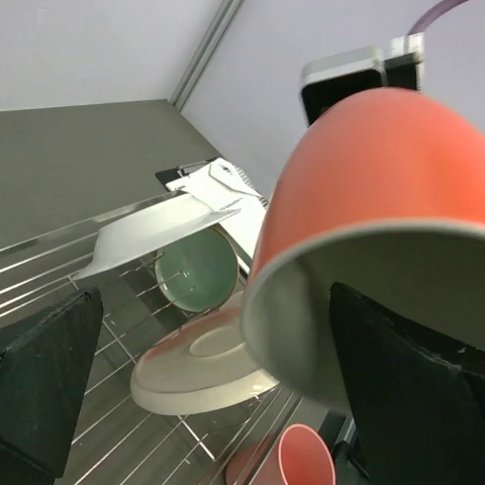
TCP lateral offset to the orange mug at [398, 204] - right by 1.4 in
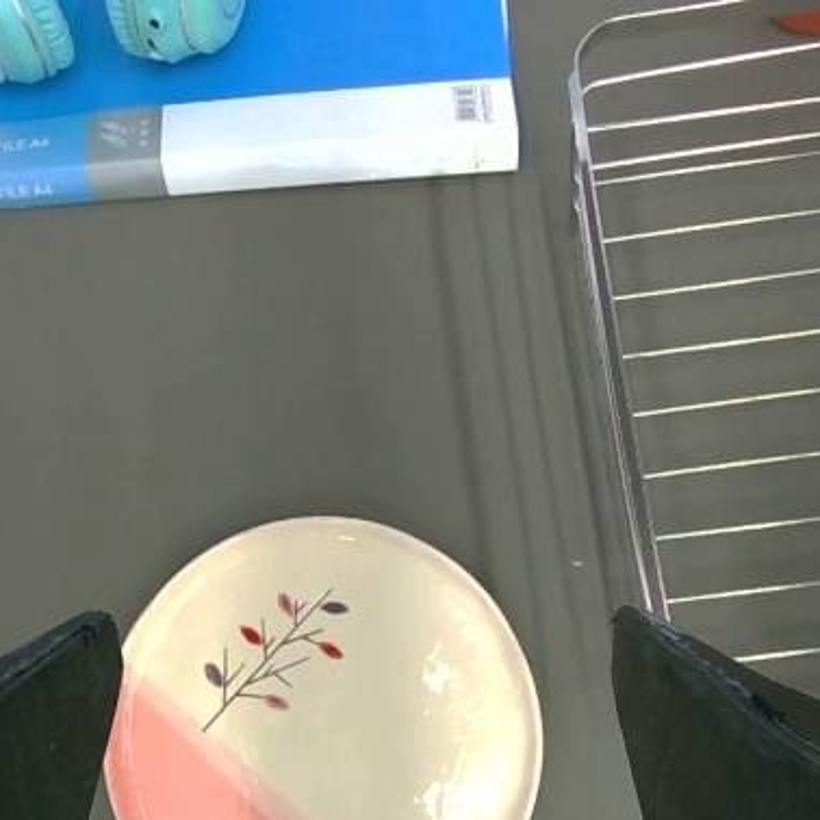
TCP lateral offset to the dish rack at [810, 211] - right by 9.1 in
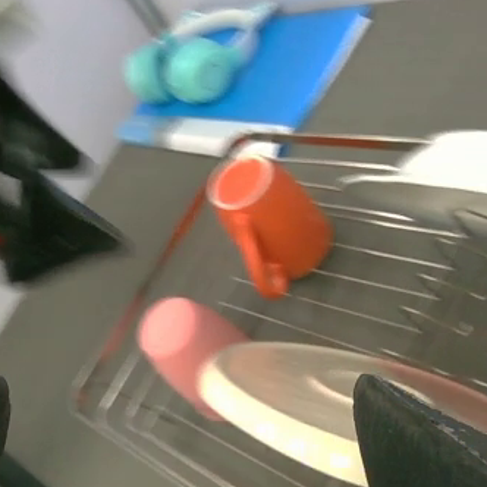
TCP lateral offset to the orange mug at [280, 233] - right by 3.1 in
